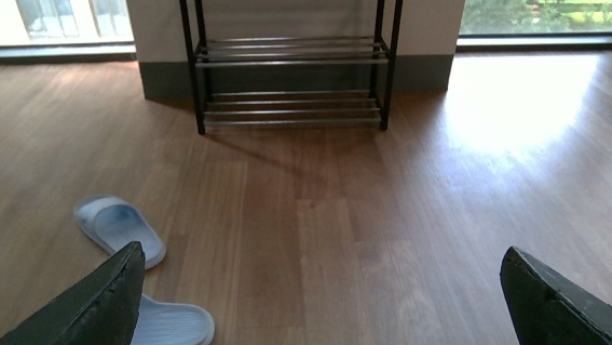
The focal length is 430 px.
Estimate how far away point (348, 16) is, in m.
1.19
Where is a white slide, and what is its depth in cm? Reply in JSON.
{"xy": [109, 220], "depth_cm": 80.9}
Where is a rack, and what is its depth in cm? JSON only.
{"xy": [209, 111], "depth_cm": 123.4}
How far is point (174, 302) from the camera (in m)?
0.70
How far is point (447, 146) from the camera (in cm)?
109.2
